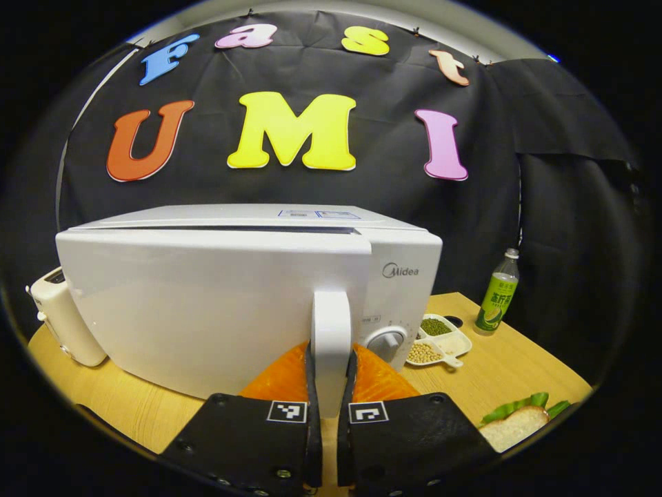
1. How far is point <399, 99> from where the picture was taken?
51.5 cm
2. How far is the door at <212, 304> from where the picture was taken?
13.0 cm
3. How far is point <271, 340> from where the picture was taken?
14.2 cm
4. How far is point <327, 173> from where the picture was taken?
53.0 cm
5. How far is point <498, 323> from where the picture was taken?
31.5 cm
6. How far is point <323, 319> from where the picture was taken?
11.5 cm
